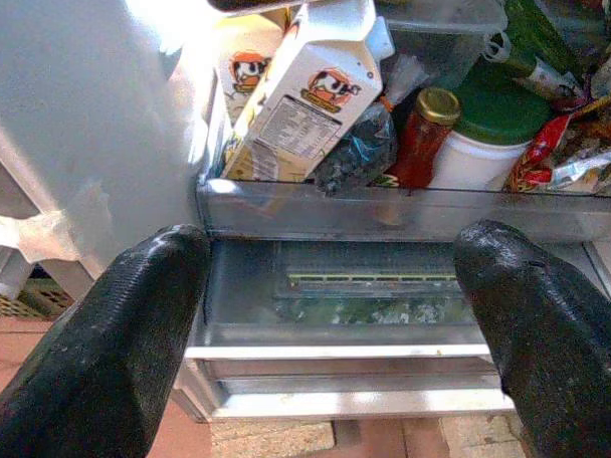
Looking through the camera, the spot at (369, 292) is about 45.6 cm away.
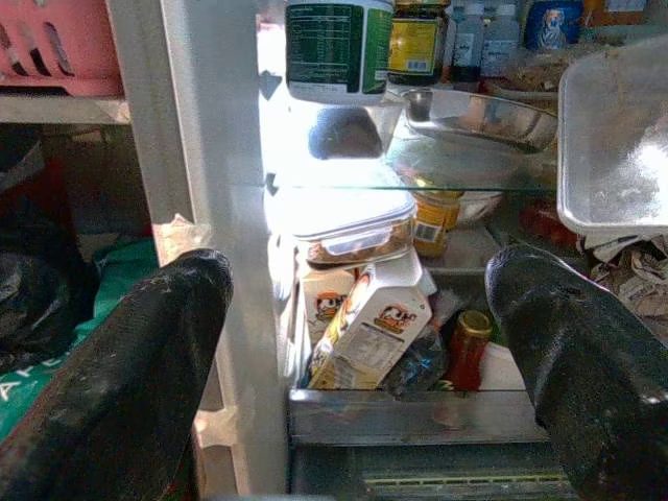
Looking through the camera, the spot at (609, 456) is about 6.1 cm away.
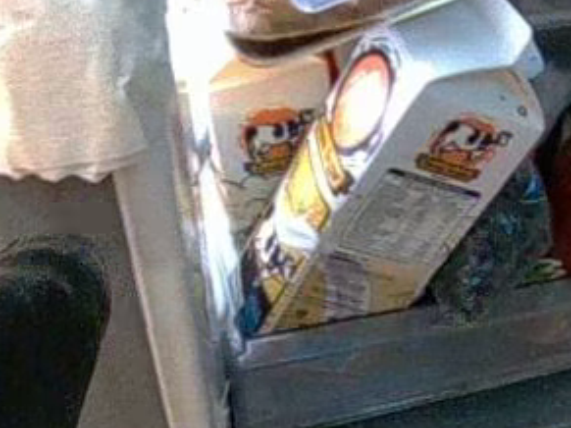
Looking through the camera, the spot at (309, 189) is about 38.7 cm away.
